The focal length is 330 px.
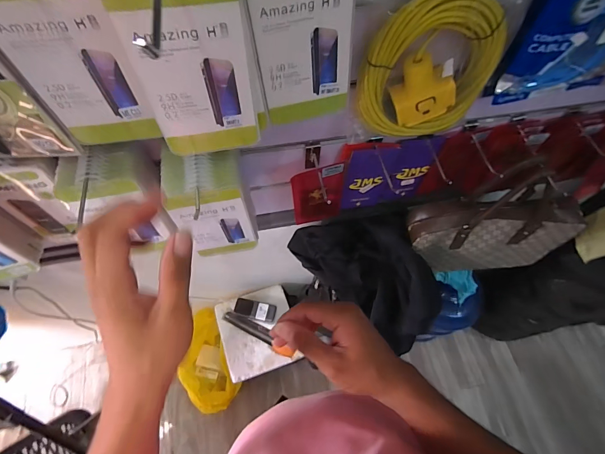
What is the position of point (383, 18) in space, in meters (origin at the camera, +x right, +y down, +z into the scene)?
(0.084, -0.216, 0.338)

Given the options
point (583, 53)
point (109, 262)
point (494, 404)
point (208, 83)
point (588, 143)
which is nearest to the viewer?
point (109, 262)

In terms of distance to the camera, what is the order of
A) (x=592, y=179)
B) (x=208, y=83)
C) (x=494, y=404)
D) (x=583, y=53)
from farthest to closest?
(x=494, y=404) → (x=592, y=179) → (x=583, y=53) → (x=208, y=83)

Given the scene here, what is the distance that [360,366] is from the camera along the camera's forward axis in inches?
12.71

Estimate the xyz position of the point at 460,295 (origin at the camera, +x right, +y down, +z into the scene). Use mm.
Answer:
(477, 207, 1001)

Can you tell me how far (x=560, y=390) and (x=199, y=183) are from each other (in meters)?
1.606

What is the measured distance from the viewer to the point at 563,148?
1.911ft

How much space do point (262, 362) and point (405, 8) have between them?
0.993 meters

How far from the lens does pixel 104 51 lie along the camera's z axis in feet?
0.893

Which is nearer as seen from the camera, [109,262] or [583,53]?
[109,262]

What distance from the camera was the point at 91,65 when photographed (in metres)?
0.280

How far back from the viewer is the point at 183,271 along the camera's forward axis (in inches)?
10.44

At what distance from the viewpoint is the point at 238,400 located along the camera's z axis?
1276mm

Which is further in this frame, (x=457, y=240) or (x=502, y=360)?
(x=502, y=360)

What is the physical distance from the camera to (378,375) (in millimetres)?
326

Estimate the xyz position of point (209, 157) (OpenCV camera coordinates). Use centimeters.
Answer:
(-10.9, -8.2, 39.7)

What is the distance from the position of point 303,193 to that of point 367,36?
26.7 centimetres

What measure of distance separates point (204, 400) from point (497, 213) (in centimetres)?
100.8

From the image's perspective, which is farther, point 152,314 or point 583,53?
point 583,53

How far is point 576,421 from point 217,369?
138.0cm

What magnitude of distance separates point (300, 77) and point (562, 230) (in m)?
0.611

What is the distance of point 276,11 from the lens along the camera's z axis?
0.268 meters

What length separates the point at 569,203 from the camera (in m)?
0.627
